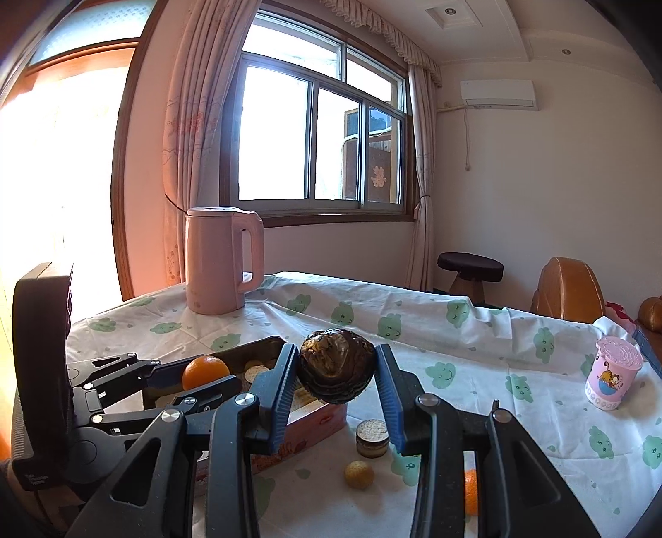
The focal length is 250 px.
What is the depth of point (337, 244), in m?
1.729
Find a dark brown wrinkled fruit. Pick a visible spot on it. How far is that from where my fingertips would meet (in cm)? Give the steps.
Where the fingertips would meet: pixel (335, 355), depth ~ 12.9 cm
Dark brown wrinkled fruit: pixel (336, 371), depth ~ 10.4 cm
Ahead = object depth - fingertip depth = 10.4 - 12.9 = -2.5 cm
Right of the fingertips ~ 0.0 cm
Down from the fingertips ~ 0.0 cm
Distance = sqrt(ahead**2 + right**2 + down**2) = sqrt((-2.5)**2 + 0.0**2 + 0.0**2) = 2.5 cm
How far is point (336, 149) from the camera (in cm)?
166.9
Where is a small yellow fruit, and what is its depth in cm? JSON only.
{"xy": [359, 474], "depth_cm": 16.7}
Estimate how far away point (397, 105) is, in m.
2.015
